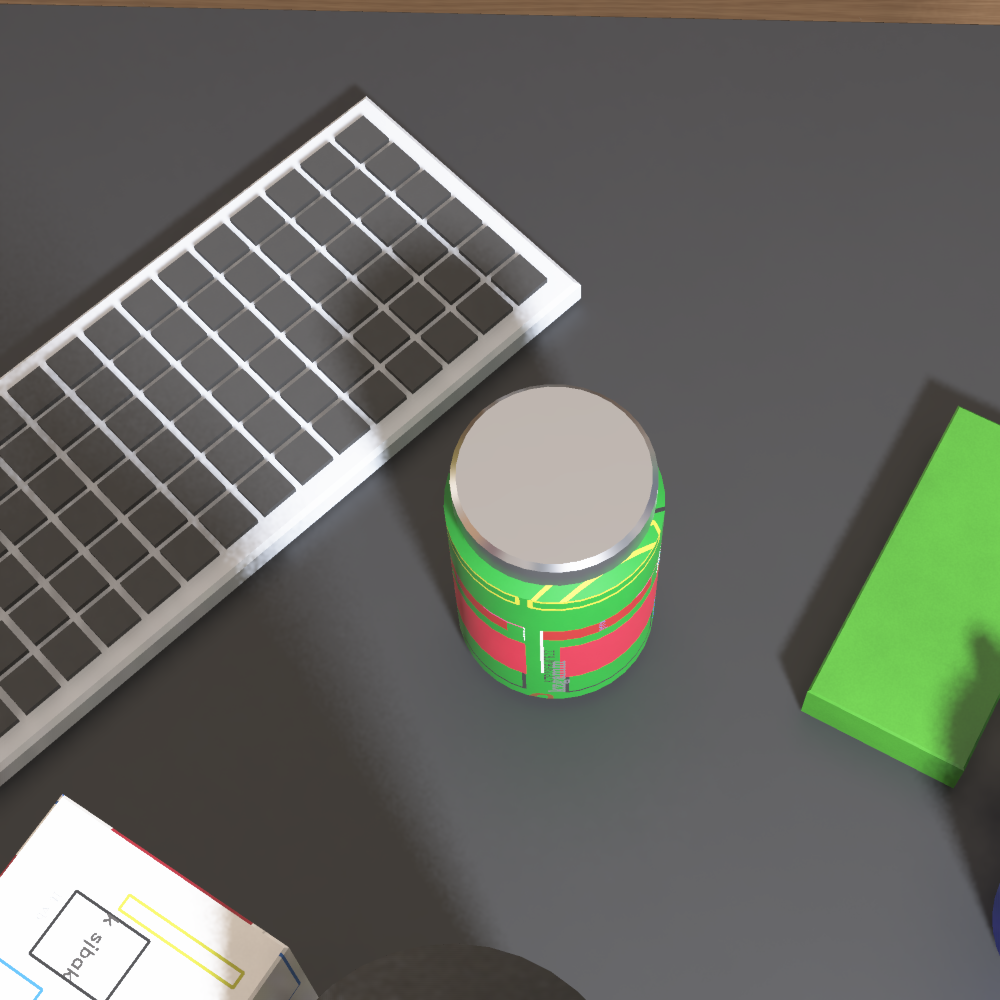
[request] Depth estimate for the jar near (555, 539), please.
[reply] Around 61.9 cm.
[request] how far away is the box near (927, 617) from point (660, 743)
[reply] It's about 10.7 cm.
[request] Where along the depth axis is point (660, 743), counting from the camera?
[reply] That's 71.4 cm.
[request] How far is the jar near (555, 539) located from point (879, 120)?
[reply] They're about 30.7 cm apart.
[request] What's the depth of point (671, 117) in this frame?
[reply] Maybe 83.2 cm.
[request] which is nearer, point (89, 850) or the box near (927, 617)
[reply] The closer one is point (89, 850).
